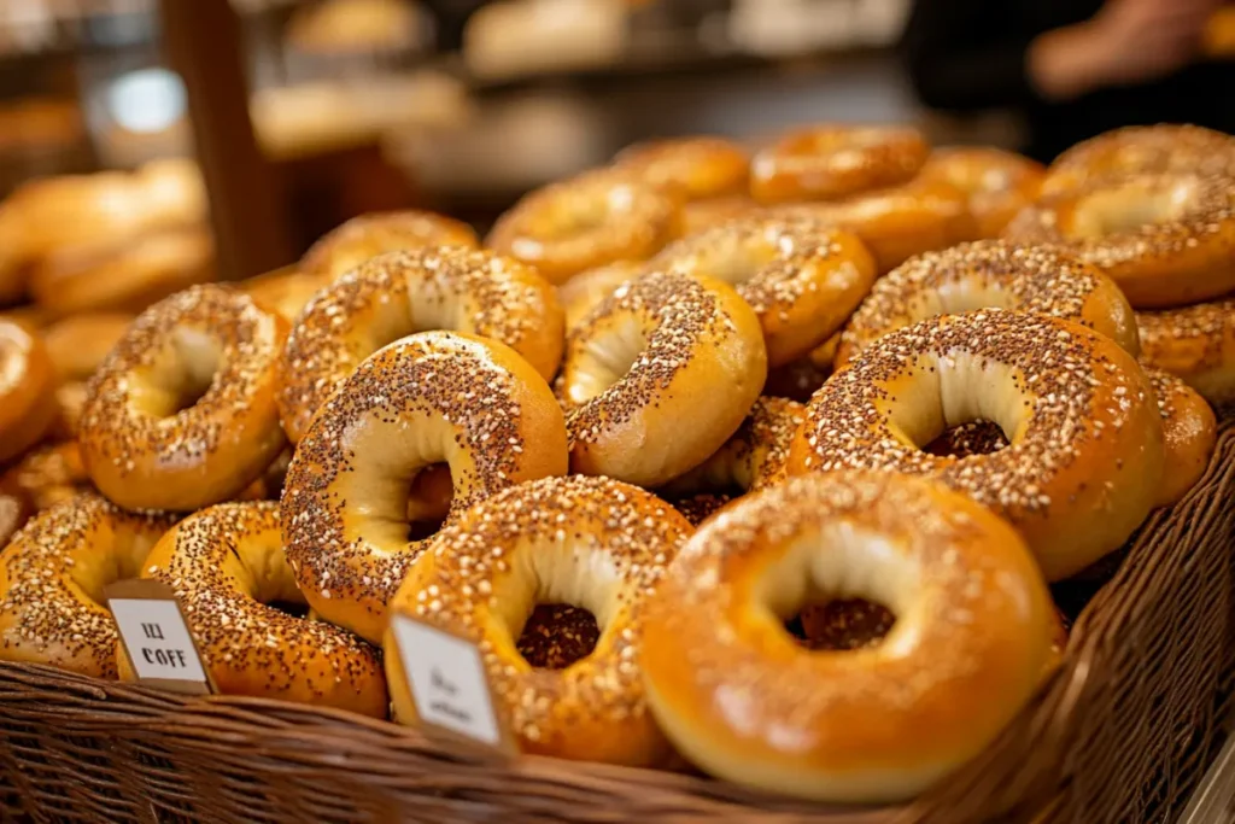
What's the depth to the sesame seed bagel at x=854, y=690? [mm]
418 mm

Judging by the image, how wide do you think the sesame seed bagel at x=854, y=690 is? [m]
0.107 m

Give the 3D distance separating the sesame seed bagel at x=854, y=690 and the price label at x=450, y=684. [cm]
10.8 cm

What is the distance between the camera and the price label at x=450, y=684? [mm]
446 mm

